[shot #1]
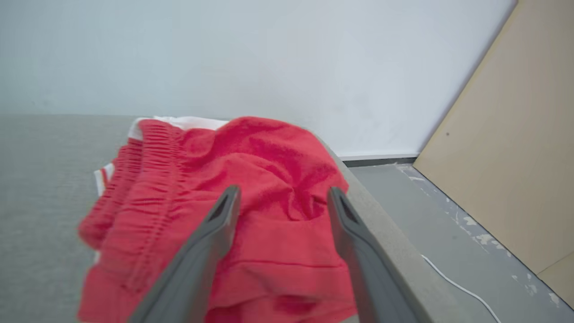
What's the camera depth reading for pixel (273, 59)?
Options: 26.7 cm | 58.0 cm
58.0 cm
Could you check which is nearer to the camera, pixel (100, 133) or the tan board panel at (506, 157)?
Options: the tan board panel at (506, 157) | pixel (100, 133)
pixel (100, 133)
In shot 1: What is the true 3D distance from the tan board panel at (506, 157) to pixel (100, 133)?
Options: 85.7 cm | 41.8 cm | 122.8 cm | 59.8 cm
122.8 cm
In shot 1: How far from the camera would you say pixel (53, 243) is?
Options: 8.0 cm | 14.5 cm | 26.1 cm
14.5 cm
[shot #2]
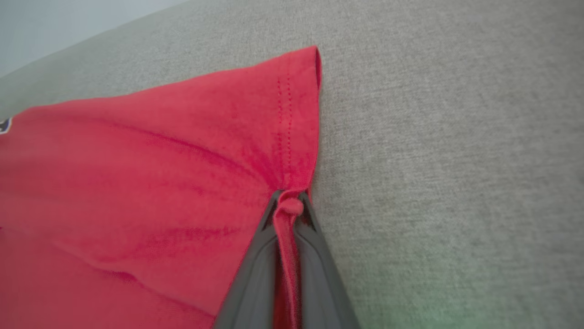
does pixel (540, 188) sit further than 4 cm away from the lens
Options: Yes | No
Yes
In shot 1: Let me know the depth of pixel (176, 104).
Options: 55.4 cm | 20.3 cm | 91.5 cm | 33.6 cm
55.4 cm
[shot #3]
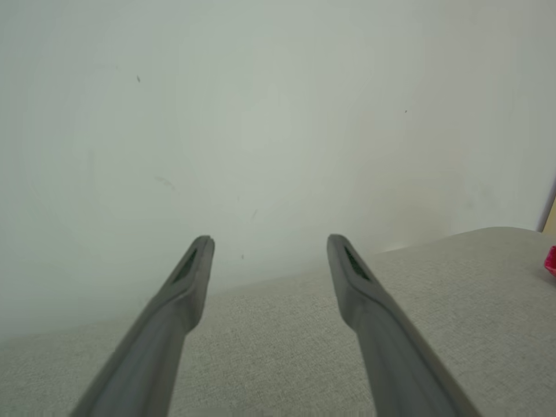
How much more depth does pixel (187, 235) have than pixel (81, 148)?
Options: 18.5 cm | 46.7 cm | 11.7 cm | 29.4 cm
11.7 cm
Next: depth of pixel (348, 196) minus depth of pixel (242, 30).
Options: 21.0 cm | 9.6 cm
21.0 cm
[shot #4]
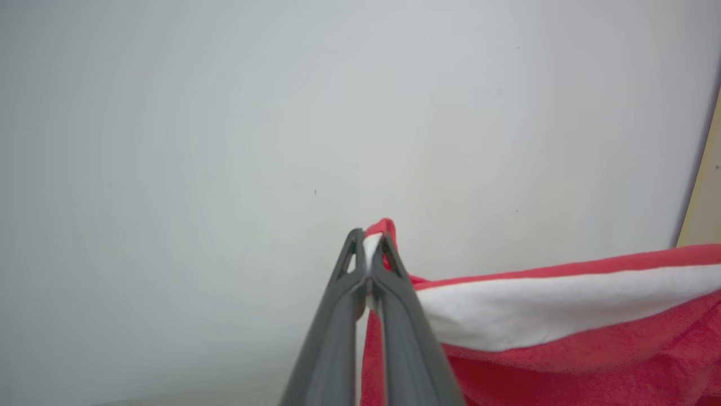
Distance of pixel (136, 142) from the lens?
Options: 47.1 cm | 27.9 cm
47.1 cm
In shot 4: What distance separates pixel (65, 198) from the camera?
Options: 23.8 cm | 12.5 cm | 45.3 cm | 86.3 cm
45.3 cm
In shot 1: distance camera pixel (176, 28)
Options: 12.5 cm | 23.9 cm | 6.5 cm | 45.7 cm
45.7 cm
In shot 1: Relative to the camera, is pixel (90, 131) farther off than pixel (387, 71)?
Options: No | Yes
No
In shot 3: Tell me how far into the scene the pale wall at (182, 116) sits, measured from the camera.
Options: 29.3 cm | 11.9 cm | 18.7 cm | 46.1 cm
46.1 cm
